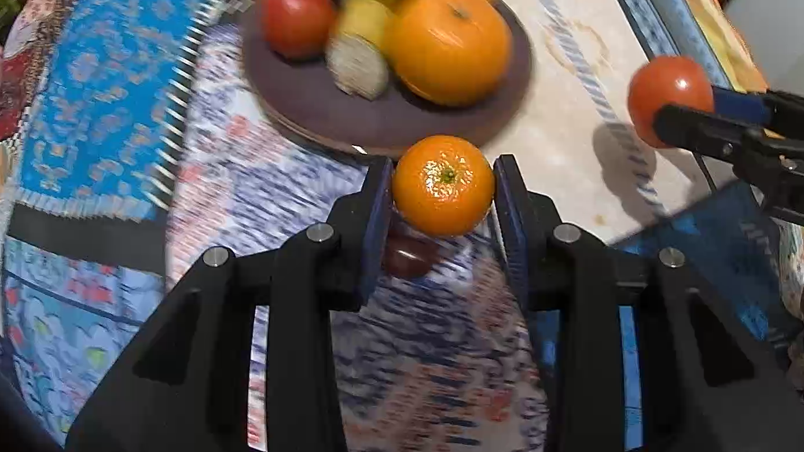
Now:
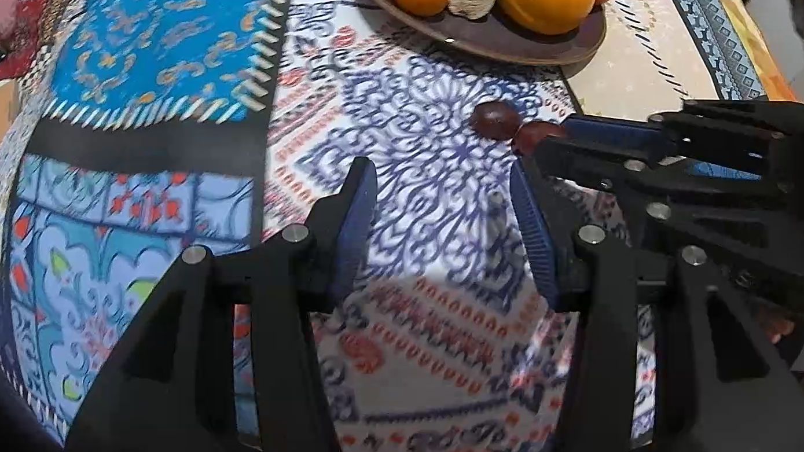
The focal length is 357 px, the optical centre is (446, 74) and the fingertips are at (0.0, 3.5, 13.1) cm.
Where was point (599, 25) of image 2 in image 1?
[525, 82]
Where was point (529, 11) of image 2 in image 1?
[421, 85]
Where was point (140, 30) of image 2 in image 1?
[79, 121]
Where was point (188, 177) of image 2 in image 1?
[112, 269]
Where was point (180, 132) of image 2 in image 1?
[106, 228]
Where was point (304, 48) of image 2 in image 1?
[203, 141]
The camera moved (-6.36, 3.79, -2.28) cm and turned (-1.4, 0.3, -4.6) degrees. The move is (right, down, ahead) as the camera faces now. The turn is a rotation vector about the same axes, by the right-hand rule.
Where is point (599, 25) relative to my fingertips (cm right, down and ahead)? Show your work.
Same point in image 1: (525, 82)
Lens distortion: too large to triangulate
Depth ≈ 23.8 cm
Right of the camera ≈ 11.1 cm
Down from the camera ≈ -3.5 cm
From the fingertips = (right, down, depth) − fingertips = (11.1, -3.5, 23.8) − (0.0, 3.5, 13.1) = (11.1, -7.0, 10.7) cm
Would the fingertips close on that exact spot? no
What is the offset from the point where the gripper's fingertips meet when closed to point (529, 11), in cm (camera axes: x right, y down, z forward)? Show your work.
Same point in image 1: (421, 85)
Lens distortion: small
With the camera's turn undone = (421, 85) rotated by (1.4, -0.3, 4.6) degrees = (419, 74)
Disparity in x = 419 − 529 = -110 px
Pixels from centre = 419 − 446 = -27 px
Depth = (focal length × move right − pixels from centre × move ahead) ÷ disparity = (357 × (-6.36) − (-27) × (-2.28)) ÷ (-110) = (-2270.52 − 61.56) ÷ (-110) = -2332.08 ÷ (-110) = 21.2 cm
Right of the camera ≈ 5.1 cm
Down from the camera ≈ -3.9 cm
From the fingertips = (right, down, depth) − fingertips = (5.1, -3.9, 21.2) − (0.0, 3.5, 13.1) = (5.1, -7.4, 8.1) cm
Would the fingertips close on that exact spot? no
